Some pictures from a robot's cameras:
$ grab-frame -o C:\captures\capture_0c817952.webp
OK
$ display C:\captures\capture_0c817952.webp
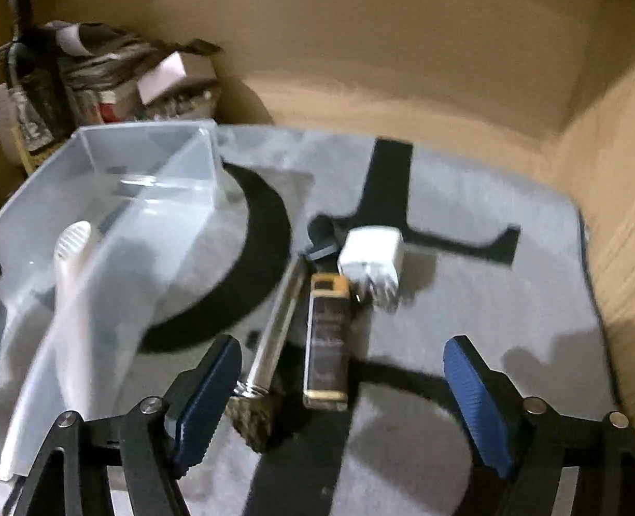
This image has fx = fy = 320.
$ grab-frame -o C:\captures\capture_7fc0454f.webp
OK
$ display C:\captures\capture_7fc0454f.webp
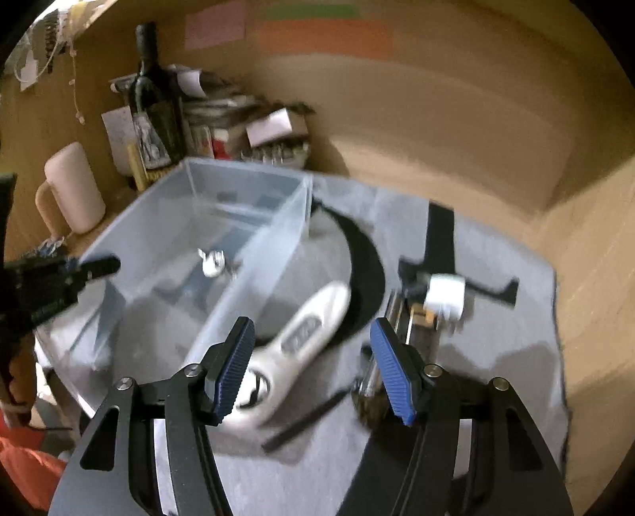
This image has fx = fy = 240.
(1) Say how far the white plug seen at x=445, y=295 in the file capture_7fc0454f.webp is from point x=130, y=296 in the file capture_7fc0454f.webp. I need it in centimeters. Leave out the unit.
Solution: 31.5
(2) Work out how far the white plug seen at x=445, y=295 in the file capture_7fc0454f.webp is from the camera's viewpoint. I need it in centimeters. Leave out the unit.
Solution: 19.5
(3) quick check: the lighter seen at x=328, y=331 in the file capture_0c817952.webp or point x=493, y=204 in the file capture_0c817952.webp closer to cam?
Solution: lighter seen at x=328, y=331 in the file capture_0c817952.webp
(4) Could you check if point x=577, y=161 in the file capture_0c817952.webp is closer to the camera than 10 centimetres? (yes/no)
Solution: no
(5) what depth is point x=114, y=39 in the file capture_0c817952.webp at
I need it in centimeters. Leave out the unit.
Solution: 29.9
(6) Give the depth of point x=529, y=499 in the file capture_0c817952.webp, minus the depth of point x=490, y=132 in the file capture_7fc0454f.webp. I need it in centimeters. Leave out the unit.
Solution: -21.1
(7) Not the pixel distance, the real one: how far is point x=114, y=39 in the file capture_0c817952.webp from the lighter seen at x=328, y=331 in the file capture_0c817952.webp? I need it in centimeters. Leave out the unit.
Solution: 46.9
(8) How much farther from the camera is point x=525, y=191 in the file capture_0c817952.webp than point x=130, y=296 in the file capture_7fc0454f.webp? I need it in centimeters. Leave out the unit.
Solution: 5.4
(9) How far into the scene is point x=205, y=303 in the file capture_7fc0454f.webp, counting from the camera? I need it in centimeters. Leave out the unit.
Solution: 21.5
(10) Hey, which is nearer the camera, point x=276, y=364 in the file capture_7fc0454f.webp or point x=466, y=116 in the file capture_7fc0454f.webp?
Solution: point x=276, y=364 in the file capture_7fc0454f.webp
